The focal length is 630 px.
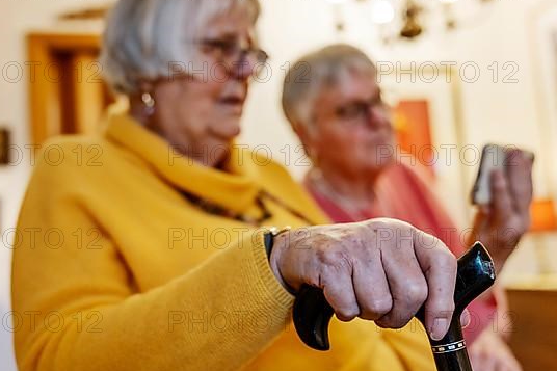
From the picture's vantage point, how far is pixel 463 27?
2887 millimetres

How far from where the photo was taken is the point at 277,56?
106 inches

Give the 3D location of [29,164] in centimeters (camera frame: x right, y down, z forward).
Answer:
(-102, -8, 256)

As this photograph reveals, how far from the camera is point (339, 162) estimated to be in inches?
41.2

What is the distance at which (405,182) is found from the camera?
1079 millimetres

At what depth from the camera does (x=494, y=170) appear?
0.74 m

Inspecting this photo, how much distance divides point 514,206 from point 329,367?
0.31m

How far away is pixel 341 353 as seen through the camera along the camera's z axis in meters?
0.62

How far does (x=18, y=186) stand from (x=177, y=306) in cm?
222

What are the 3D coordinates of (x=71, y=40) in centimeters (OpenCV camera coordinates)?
(-84, -59, 252)

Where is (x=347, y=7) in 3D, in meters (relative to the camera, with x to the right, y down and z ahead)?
(0.30, -0.78, 2.77)

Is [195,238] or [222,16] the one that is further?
[222,16]

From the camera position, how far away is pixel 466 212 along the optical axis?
2.57 metres

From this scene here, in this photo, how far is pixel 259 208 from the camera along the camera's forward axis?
76cm

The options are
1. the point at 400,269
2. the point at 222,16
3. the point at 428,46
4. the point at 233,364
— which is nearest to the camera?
the point at 400,269

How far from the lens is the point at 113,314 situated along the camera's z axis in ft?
1.66

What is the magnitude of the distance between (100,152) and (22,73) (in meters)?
2.03

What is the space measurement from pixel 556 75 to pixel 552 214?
604 mm

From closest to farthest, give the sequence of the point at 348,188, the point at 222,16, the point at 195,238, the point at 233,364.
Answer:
the point at 233,364
the point at 195,238
the point at 222,16
the point at 348,188

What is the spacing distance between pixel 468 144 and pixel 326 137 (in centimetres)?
199

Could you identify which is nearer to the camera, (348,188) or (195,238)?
(195,238)

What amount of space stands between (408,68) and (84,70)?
1.39 metres

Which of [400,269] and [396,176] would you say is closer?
[400,269]
